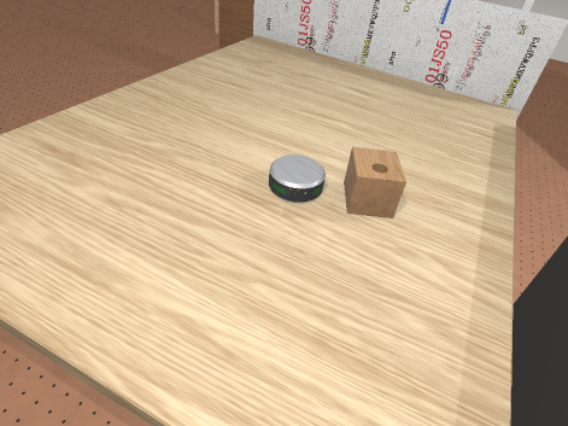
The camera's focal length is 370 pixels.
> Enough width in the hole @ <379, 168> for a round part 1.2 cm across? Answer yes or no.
Yes.
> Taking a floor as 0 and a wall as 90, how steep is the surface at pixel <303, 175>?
0°.
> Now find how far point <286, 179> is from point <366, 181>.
11.4 cm.
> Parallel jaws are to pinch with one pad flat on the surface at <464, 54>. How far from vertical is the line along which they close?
90°.
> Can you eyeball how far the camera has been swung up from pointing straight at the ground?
48°.
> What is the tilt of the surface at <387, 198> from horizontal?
90°.
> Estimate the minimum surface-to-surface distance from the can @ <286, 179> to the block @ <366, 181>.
3.6 cm.
